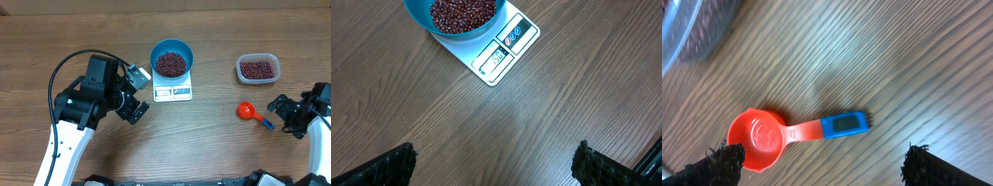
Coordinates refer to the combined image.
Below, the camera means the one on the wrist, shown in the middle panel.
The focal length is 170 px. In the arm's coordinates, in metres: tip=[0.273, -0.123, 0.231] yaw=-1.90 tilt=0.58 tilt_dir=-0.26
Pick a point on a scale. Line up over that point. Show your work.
Scale: at (504, 46)
Going straight down, the gripper lands at: (501, 125)
Gap right in the image ~ 0.004 m
Gap up in the image ~ 0.152 m
Image right, in the arm's axes = (cos(yaw), sin(yaw)) = (cos(-1.90), sin(-1.90)) = (-0.323, -0.946)
Image up, in the arm's axes = (-sin(yaw), cos(yaw)) = (0.946, -0.323)
Move = gap right * image right + gap up * image up = 0.004 * (-0.323, -0.946) + 0.152 * (0.946, -0.323) = (0.142, -0.053) m
Goal = tip + move = (0.273, -0.123) + (0.142, -0.053) = (0.415, -0.176) m
Length of the move = sqrt(0.142**2 + (-0.053)**2) = 0.152 m
Lined up already (within 0.02 m)? 0.152 >= 0.02, so no
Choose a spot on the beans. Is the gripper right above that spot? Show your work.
Beans: at (462, 12)
Going straight down, the gripper lands at: (501, 125)
Gap right in the image ~ -0.070 m
Gap up in the image ~ 0.199 m
Image right, in the arm's axes = (cos(yaw), sin(yaw)) = (cos(-1.90), sin(-1.90)) = (-0.323, -0.946)
Image up, in the arm's axes = (-sin(yaw), cos(yaw)) = (0.946, -0.323)
Move = gap right * image right + gap up * image up = -0.070 * (-0.323, -0.946) + 0.199 * (0.946, -0.323) = (0.211, 0.002) m
Goal = tip + move = (0.273, -0.123) + (0.211, 0.002) = (0.484, -0.121) m
Length of the move = sqrt(0.211**2 + 0.002**2) = 0.211 m
Lined up (within 0.02 m)? 0.211 >= 0.02, so no
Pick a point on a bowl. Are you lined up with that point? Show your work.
Bowl: at (415, 12)
Going straight down, the gripper lands at: (501, 125)
Gap right in the image ~ -0.138 m
Gap up in the image ~ 0.182 m
Image right, in the arm's axes = (cos(yaw), sin(yaw)) = (cos(-1.90), sin(-1.90)) = (-0.323, -0.946)
Image up, in the arm's axes = (-sin(yaw), cos(yaw)) = (0.946, -0.323)
Move = gap right * image right + gap up * image up = -0.138 * (-0.323, -0.946) + 0.182 * (0.946, -0.323) = (0.217, 0.072) m
Goal = tip + move = (0.273, -0.123) + (0.217, 0.072) = (0.490, -0.051) m
Length of the move = sqrt(0.217**2 + 0.072**2) = 0.229 m
Lined up (within 0.02 m)? 0.229 >= 0.02, so no
